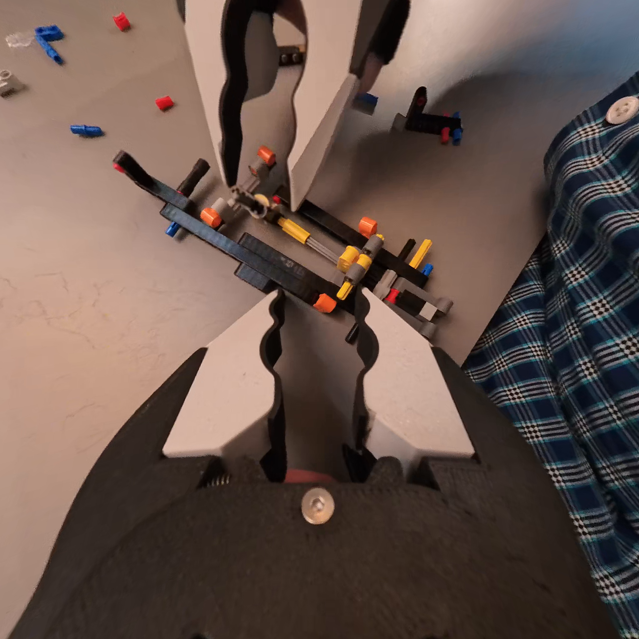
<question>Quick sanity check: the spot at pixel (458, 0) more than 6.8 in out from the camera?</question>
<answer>Yes</answer>
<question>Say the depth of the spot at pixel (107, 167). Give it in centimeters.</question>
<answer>16.9</answer>
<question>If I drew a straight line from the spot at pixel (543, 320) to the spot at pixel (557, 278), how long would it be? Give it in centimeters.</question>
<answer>2.6</answer>
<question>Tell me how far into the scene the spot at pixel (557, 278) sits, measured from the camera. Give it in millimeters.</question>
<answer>150</answer>
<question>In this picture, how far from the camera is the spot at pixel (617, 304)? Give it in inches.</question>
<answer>4.6</answer>
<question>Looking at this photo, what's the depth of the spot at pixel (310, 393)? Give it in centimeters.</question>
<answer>14.4</answer>
